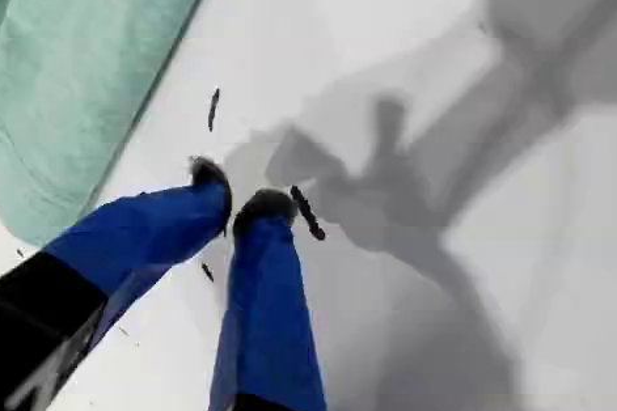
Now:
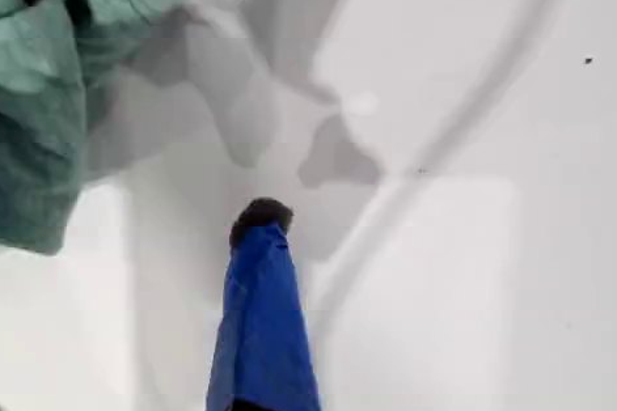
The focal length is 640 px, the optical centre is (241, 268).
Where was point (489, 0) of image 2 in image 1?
out of view
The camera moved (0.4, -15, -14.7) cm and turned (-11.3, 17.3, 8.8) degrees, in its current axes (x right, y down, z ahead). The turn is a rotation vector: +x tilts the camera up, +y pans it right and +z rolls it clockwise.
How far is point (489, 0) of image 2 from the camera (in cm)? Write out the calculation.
Same point in image 1: out of view, so can't triangulate
Depth ≈ 19.7 cm
